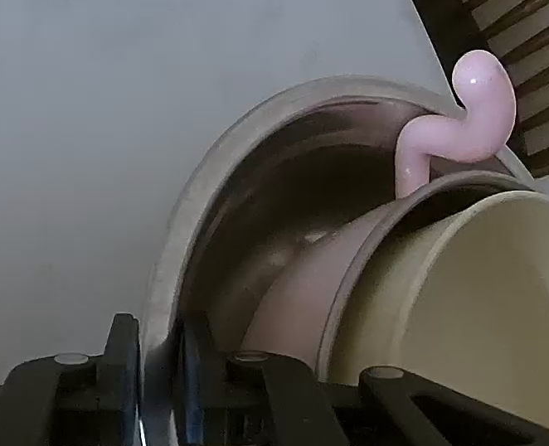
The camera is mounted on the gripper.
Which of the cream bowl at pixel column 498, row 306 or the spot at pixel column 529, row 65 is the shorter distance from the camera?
The cream bowl at pixel column 498, row 306.

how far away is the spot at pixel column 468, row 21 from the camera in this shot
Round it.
90 centimetres.

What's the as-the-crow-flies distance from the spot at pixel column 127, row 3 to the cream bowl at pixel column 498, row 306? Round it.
17 centimetres.

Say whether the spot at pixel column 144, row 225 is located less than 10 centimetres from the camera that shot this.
No.

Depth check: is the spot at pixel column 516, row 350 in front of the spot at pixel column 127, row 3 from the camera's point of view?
Yes.

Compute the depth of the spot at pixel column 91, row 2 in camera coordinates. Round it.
22 centimetres.

